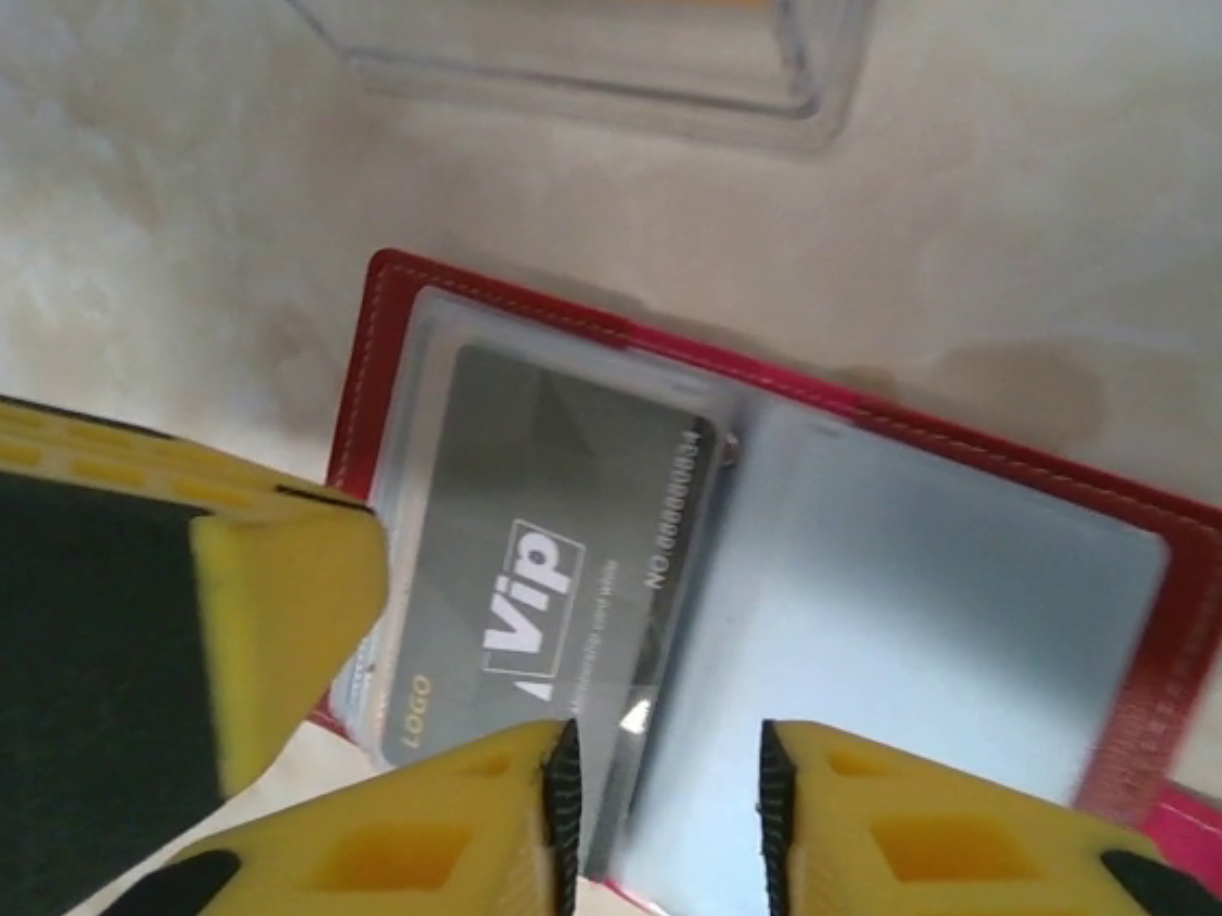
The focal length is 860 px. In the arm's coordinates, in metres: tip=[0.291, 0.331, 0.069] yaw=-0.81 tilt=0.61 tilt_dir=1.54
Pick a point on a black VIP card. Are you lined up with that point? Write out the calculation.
Black VIP card: pixel (567, 482)
Spot straight below the gripper: (801, 650)
Gap right in the image ≈ -0.041 m
Gap up in the image ≈ 0.025 m
Image right, in the arm's axes = (cos(yaw), sin(yaw)) = (cos(-0.81), sin(-0.81)) = (0.689, -0.724)
Image up, in the arm's axes = (-sin(yaw), cos(yaw)) = (0.724, 0.689)
Move = gap right * image right + gap up * image up = -0.041 * (0.689, -0.724) + 0.025 * (0.724, 0.689) = (-0.010, 0.047) m
Target = tip + move = (0.291, 0.331) + (-0.010, 0.047) = (0.281, 0.378) m
Length of the move = sqrt((-0.010)^2 + 0.047^2) = 0.048 m
Lined up (within 0.02 m)? 0.048 >= 0.02, so no
